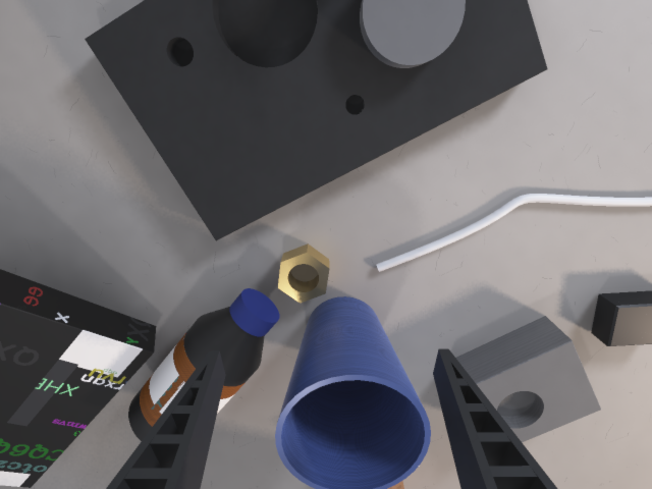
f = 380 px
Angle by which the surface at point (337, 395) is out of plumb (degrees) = 7
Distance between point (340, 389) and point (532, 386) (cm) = 13
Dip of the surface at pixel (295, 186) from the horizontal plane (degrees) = 0
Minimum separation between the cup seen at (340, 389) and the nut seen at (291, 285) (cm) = 1
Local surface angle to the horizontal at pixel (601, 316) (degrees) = 90
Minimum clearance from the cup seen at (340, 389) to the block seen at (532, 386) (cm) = 5
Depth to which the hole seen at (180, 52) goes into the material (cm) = 1
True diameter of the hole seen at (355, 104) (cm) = 1
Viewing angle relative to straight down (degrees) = 19
